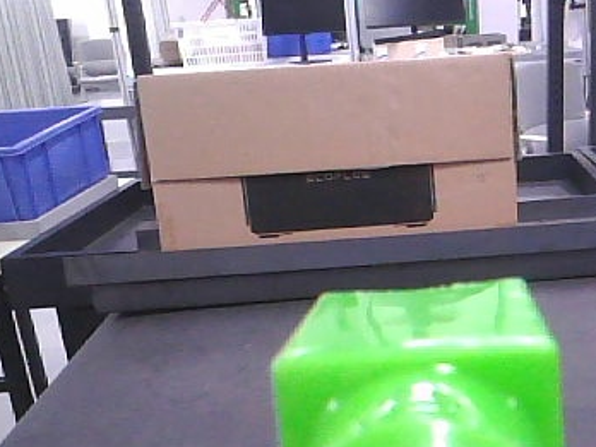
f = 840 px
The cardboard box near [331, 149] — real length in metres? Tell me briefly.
Probably 0.44 m.
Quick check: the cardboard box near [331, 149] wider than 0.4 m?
no
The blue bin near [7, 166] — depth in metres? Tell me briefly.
Depth: 1.51 m.
